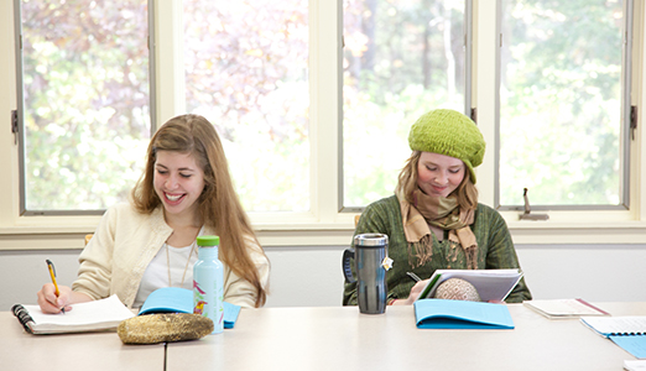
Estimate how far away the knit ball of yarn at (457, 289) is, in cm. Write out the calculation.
Opposite edges: (433, 296), (480, 299)
Actual size ≈ 12.2 cm
Size in the image = sqrt((480 - 433)^2 + (299 - 296)^2) = 47 px
Focal length ≈ 1410 px
Depth = focal length * actual size / size in the image = 1410 * 12.2 / 47 = 366.0 cm
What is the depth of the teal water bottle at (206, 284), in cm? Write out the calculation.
Opposite edges: (212, 235), (212, 333)
Actual size ≈ 23.5 cm
Size in the image = 333 - 235 = 98 px
Depth = focal length * actual size / size in the image = 1410 * 23.5 / 98 = 338.1 cm
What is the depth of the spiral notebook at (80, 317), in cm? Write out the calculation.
Opposite edges: (19, 321), (131, 311)
Actual size ≈ 27.8 cm
Size in the image = sqrt((131 - 19)^2 + (321 - 311)^2) = 112 px
Depth = focal length * actual size / size in the image = 1410 * 27.8 / 112 = 350.0 cm
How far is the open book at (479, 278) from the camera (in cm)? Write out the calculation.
Opposite edges: (426, 286), (516, 285)
Actual size ≈ 23.5 cm
Size in the image = sqrt((516 - 426)^2 + (286 - 285)^2) = 90 px
Depth = focal length * actual size / size in the image = 1410 * 23.5 / 90 = 368.2 cm
